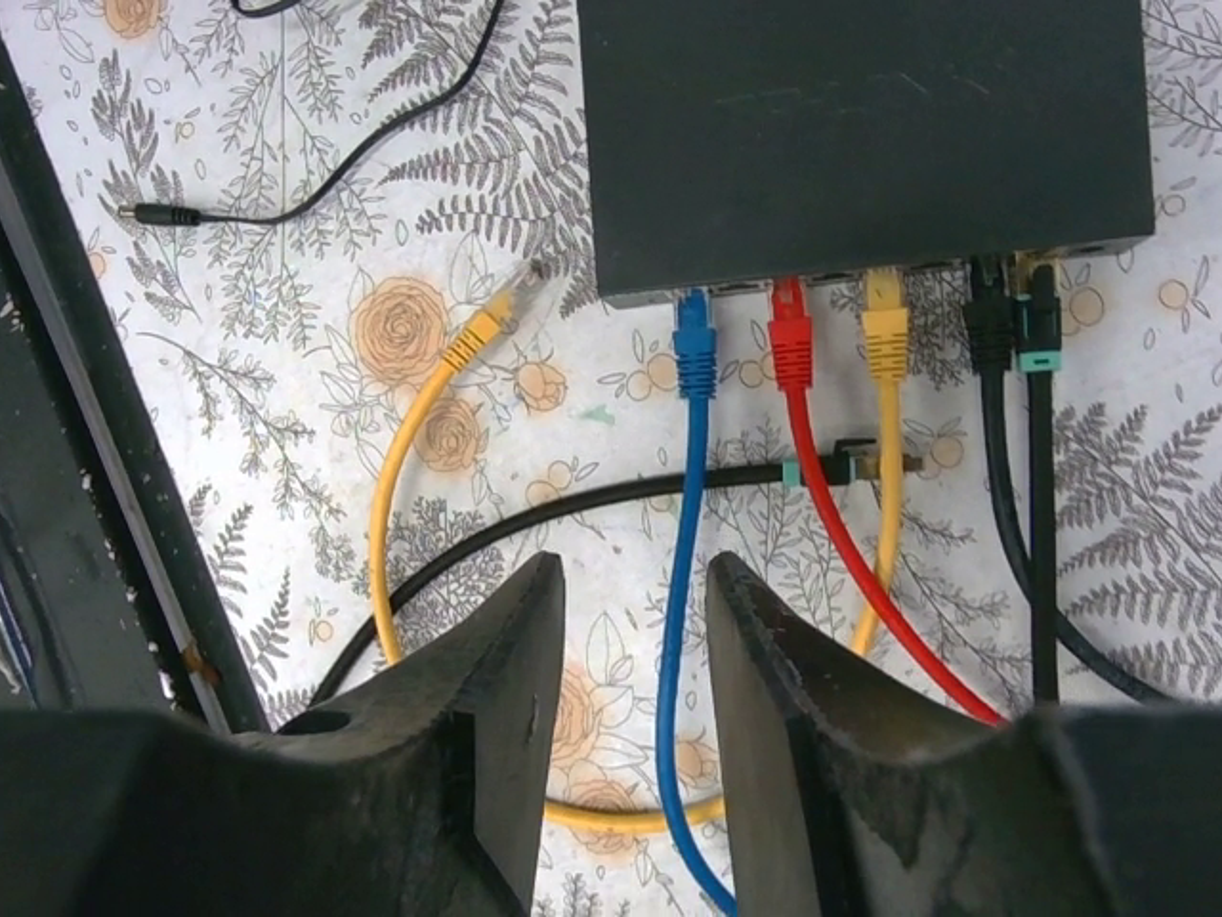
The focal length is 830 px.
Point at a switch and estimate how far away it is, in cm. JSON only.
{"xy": [862, 132], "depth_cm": 23.9}
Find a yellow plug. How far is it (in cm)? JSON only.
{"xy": [883, 335], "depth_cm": 24.6}
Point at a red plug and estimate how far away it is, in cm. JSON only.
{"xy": [791, 346], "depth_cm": 25.2}
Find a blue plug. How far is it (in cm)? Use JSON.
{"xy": [695, 350], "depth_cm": 25.9}
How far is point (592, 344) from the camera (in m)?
0.285
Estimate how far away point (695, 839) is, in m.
0.284
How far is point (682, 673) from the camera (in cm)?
28.3
